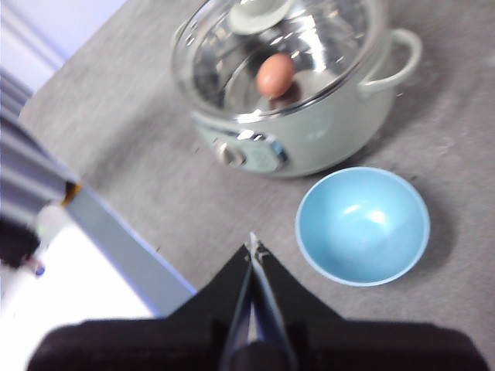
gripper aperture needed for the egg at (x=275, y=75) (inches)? 2.1 in
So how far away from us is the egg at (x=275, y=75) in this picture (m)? 0.417 m
